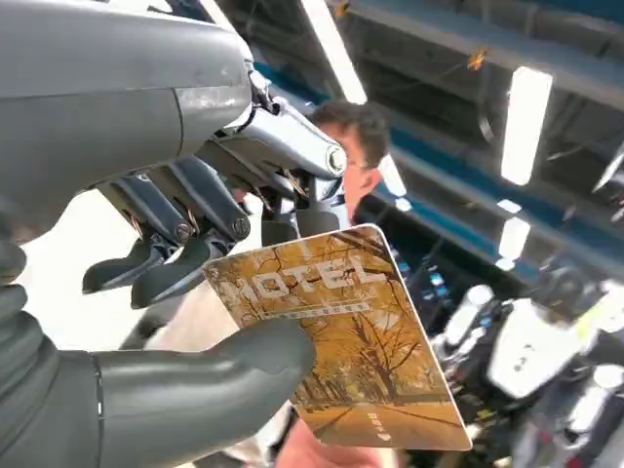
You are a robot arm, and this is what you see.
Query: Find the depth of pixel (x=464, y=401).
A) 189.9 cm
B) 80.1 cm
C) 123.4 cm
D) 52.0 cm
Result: A
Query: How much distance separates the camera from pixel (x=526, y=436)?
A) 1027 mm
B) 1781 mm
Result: B
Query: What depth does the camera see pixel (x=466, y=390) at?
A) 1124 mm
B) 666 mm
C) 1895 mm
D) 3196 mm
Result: C
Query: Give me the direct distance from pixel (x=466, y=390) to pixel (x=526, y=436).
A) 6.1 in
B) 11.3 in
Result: B
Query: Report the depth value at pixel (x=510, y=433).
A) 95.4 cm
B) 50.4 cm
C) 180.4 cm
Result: C
